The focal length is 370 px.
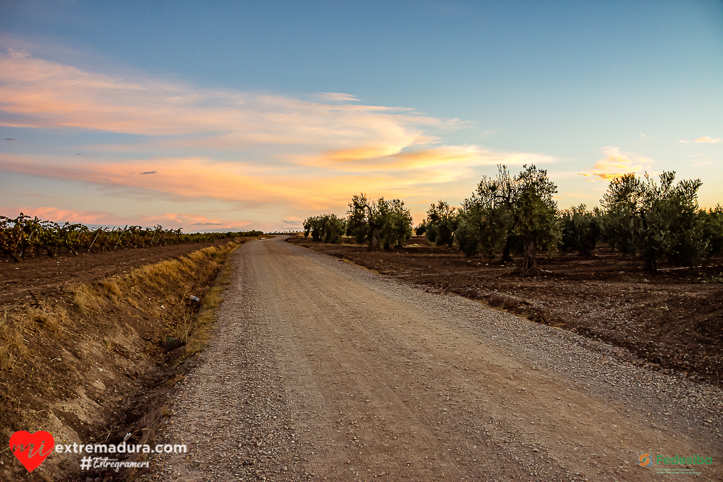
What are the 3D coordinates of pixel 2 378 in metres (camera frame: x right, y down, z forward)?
(-4.88, 1.86, 4.99)

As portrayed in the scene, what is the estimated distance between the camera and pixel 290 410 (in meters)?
5.40

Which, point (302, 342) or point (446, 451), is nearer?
point (446, 451)

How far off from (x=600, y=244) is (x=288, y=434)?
56.2 metres

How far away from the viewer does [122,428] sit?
5414 mm

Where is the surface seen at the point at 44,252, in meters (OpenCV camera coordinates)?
(-25.36, 0.89, 29.36)

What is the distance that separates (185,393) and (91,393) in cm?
145

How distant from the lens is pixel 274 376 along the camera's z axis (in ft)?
21.9

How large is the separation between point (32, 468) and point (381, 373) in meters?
4.75

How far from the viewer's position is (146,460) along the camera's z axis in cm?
437

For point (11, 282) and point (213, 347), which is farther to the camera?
point (11, 282)

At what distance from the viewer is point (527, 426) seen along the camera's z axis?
480cm

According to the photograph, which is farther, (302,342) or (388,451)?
(302,342)

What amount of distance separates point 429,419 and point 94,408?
5.06 metres

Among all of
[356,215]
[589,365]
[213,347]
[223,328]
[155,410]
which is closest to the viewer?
[155,410]

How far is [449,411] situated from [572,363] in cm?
335

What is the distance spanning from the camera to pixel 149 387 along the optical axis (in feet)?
22.7

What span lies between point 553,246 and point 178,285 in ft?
81.5

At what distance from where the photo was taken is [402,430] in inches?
187

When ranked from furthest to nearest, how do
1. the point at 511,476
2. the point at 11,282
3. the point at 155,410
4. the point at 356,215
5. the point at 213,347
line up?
1. the point at 356,215
2. the point at 11,282
3. the point at 213,347
4. the point at 155,410
5. the point at 511,476

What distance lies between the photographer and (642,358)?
7.28 metres

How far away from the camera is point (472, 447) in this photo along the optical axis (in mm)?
4355

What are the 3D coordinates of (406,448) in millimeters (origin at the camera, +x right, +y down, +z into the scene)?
(534, 2471, 4371)
